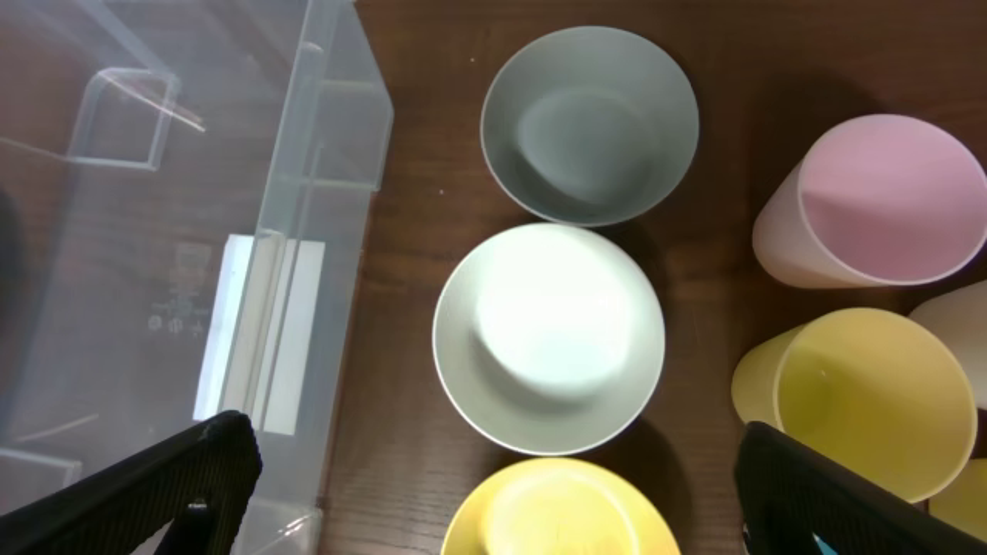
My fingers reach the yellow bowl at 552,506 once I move 1.4 inches to the right, 6.5 inches down and 5.2 inches forward.
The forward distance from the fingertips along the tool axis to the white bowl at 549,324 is 7.5 inches.
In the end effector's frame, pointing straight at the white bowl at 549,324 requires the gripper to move down.
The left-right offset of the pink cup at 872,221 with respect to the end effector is 8.1 inches to the right.
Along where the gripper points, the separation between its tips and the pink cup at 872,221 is 7.4 inches.
